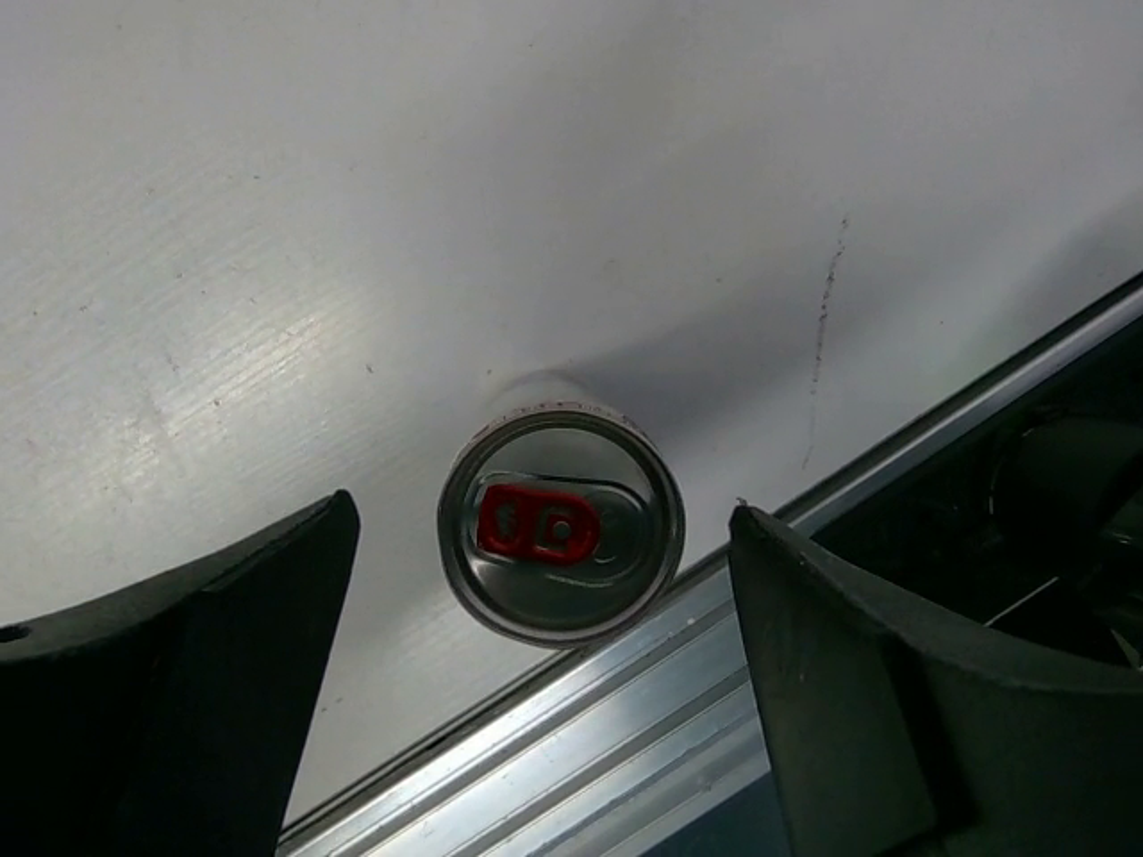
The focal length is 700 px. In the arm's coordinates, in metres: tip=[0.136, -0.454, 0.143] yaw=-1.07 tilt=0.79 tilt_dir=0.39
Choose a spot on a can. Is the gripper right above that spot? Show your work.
Can: pixel (561, 525)
Where the gripper would land: (541, 516)
Gap right in the picture ≈ 0.004 m
Gap up in the picture ≈ 0.000 m
Picture right, in the arm's axes = (cos(yaw), sin(yaw)) = (cos(-1.07), sin(-1.07)) = (0.480, -0.877)
Picture up, in the arm's axes = (-sin(yaw), cos(yaw)) = (0.877, 0.480)
Move = gap right * picture right + gap up * picture up = 0.004 * (0.480, -0.877) + 0.000 * (0.877, 0.480) = (0.002, -0.004) m
Target = tip + move = (0.136, -0.454) + (0.002, -0.004) = (0.138, -0.458) m
Distance to move = sqrt(0.002^2 + (-0.004)^2) = 0.004 m
Lined up (within 0.02 m)? 0.004 < 0.02, so yes
